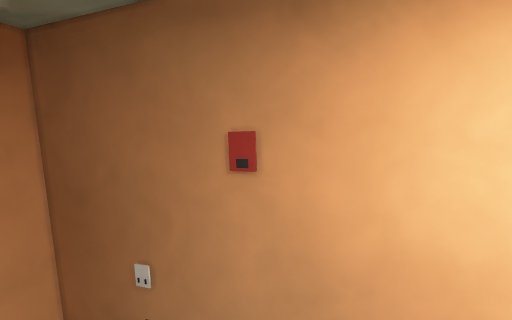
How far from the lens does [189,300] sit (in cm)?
174.0

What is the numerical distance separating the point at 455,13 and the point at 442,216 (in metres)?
0.855

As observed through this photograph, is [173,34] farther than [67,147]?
No

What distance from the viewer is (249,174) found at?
4.854 ft

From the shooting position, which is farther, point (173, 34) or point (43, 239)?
point (43, 239)

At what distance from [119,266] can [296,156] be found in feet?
5.011

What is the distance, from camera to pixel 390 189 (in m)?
1.247

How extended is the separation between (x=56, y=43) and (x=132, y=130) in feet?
2.818

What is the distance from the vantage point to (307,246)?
1.420 meters

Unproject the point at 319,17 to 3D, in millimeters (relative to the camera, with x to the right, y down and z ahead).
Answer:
(300, -672, 1254)

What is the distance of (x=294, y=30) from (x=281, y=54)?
0.125 meters

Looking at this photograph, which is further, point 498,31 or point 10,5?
point 10,5

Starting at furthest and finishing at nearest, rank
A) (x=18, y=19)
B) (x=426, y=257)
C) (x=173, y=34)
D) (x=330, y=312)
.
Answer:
1. (x=18, y=19)
2. (x=173, y=34)
3. (x=330, y=312)
4. (x=426, y=257)

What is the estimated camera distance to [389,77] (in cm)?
118.9

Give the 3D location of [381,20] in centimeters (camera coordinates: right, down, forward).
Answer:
(55.3, -61.4, 117.1)

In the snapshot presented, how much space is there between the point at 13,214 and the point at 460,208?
2711 mm

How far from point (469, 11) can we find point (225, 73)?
1.098m

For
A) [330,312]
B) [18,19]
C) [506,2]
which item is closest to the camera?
[506,2]

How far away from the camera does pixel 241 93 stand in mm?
1434

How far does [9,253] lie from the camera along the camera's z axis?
6.104 feet

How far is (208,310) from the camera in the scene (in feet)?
5.570

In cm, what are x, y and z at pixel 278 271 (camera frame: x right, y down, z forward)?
(12.7, 62.8, 149.7)

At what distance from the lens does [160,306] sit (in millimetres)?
1833
